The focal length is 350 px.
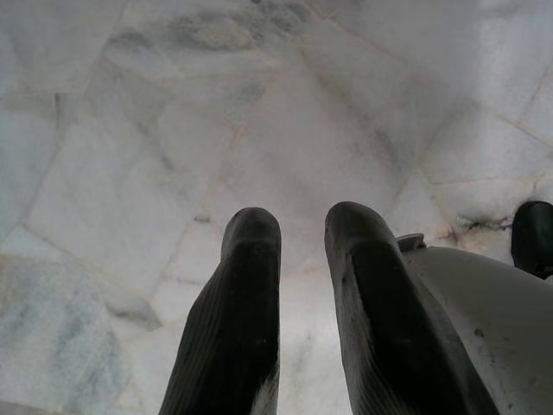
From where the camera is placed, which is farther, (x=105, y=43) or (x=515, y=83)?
(x=105, y=43)

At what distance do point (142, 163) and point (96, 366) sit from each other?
1.395ft

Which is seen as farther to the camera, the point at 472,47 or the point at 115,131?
the point at 115,131

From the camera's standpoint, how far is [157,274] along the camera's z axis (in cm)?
68.9

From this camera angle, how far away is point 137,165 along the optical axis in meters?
0.682

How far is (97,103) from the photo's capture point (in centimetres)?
68.8

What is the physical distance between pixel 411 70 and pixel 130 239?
610mm

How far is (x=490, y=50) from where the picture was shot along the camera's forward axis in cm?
60.0

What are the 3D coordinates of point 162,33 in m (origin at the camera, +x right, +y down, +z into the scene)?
(-0.224, -0.330, 0.664)

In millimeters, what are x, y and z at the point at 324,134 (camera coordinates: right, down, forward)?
(79, -132, 635)

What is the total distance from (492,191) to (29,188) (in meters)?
0.886

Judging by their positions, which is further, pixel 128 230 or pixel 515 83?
pixel 128 230

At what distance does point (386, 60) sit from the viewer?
2.030 ft

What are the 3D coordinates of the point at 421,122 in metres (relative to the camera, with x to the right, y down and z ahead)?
(0.246, -0.150, 0.616)

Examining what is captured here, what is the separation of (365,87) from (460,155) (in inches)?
7.98

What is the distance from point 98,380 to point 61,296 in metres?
0.188

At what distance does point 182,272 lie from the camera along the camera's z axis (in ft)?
2.238

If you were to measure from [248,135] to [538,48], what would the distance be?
0.515m

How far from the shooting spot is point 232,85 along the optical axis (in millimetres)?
650

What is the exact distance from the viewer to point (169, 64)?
664 millimetres

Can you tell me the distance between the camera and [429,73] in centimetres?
61.2
